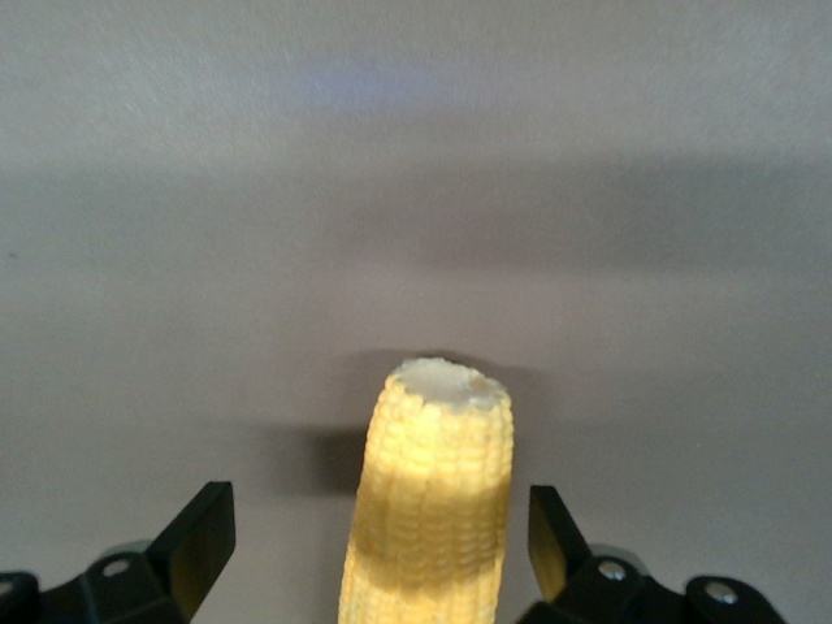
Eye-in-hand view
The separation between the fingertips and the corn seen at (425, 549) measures 0.033 m.
